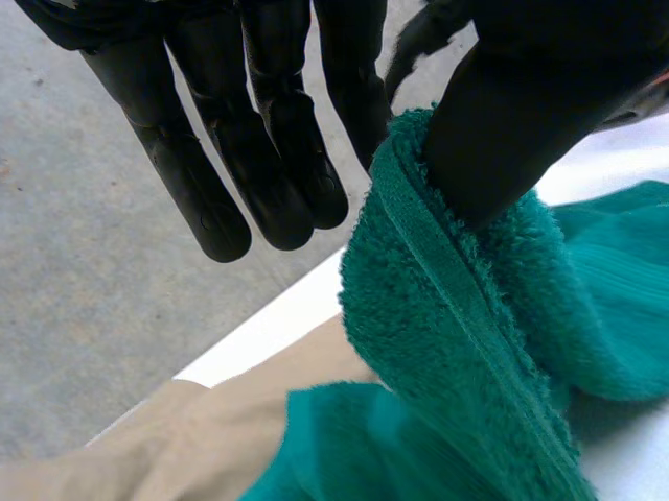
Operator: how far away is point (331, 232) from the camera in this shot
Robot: roughly 825 mm
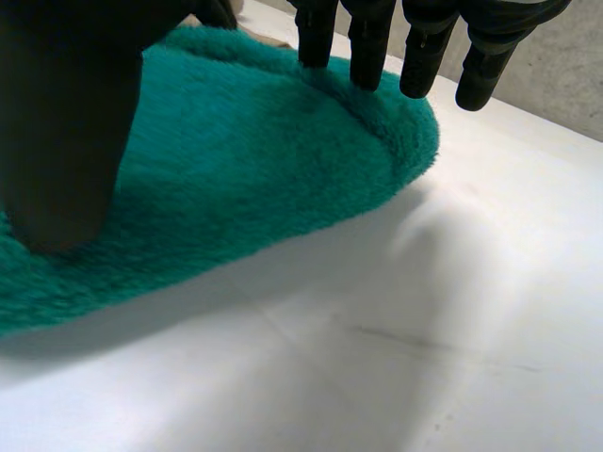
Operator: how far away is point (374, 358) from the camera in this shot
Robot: roughly 144 mm
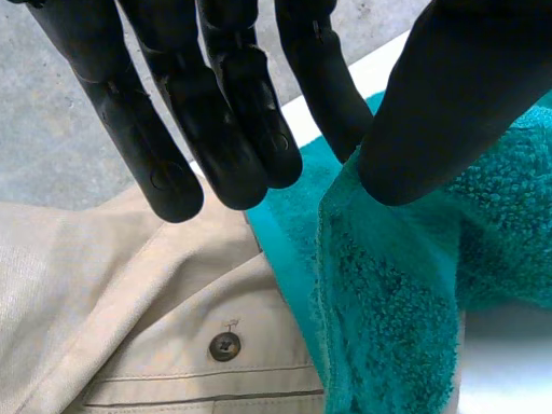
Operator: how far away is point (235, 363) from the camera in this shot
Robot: roughly 202 mm
